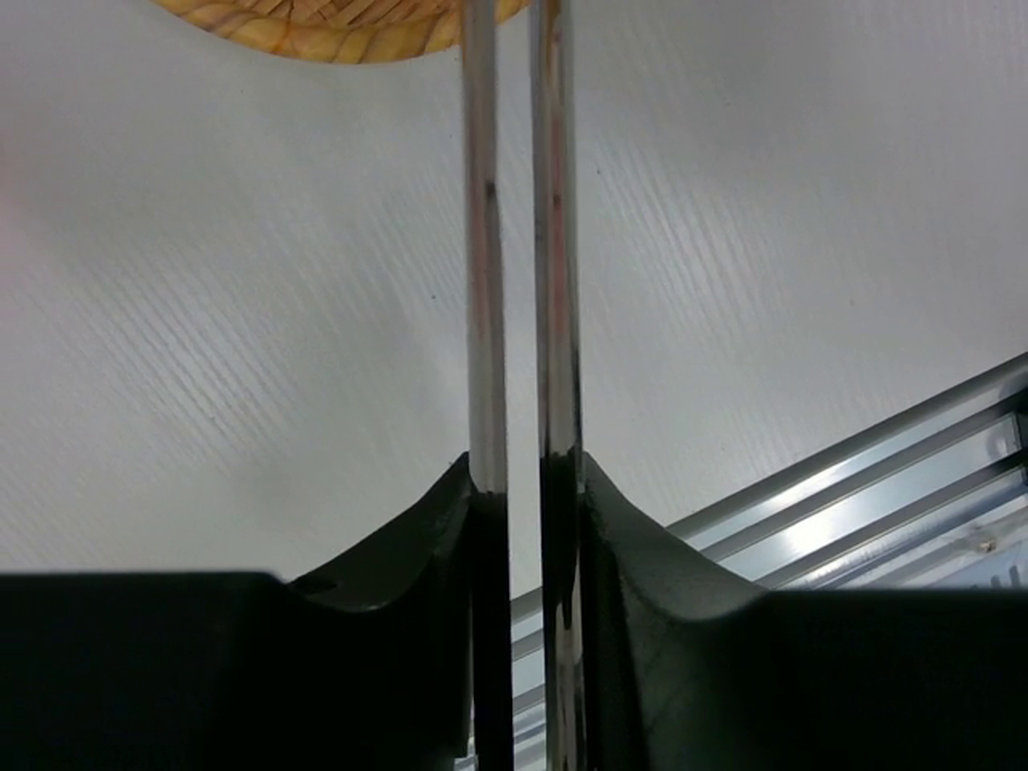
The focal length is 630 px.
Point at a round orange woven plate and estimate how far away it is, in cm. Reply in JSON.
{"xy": [315, 31], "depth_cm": 16.6}
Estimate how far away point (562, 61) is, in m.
0.195
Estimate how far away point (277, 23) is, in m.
0.164
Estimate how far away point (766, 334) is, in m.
0.241
